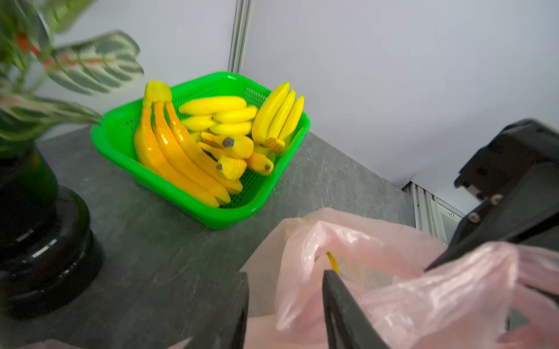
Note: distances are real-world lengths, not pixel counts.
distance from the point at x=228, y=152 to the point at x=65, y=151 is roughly 312 millimetres
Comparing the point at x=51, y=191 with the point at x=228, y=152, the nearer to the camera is the point at x=51, y=191.
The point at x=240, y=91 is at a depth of 530 millimetres.
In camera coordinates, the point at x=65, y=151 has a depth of 336 millimetres.
